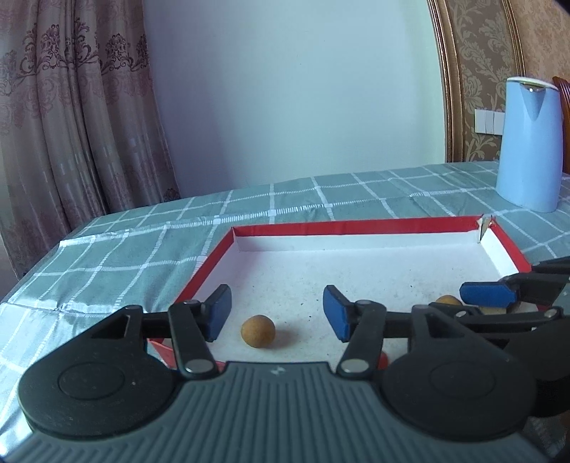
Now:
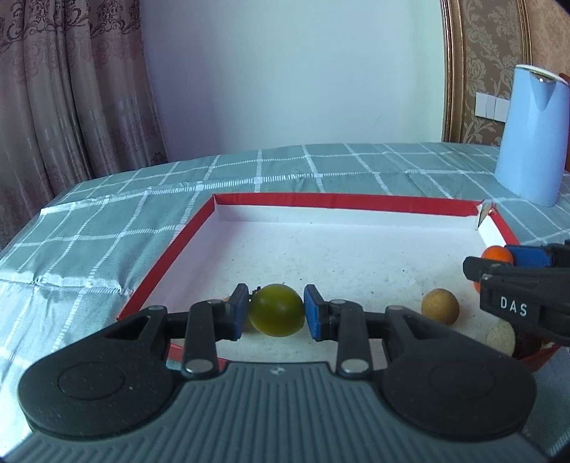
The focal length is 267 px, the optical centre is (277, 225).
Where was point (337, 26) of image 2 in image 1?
[337, 57]
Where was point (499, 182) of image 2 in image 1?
[500, 196]
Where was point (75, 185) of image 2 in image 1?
[92, 220]
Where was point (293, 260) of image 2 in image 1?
[309, 283]
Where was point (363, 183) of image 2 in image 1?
[371, 209]
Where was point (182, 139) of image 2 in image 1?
[194, 174]
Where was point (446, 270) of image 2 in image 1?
[451, 282]
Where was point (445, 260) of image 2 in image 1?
[450, 274]
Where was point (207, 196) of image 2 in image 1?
[225, 229]
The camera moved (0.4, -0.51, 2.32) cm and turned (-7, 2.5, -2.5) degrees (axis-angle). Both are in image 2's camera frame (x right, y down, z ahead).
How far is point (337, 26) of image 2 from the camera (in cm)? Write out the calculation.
Same point in image 1: (337, 57)
Lens distortion: too large to triangulate
Estimated depth ≈ 75.8 cm
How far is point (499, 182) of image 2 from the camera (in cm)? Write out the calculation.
Same point in image 1: (500, 196)
Lens distortion: too large to triangulate
Estimated depth ≈ 35.6 cm
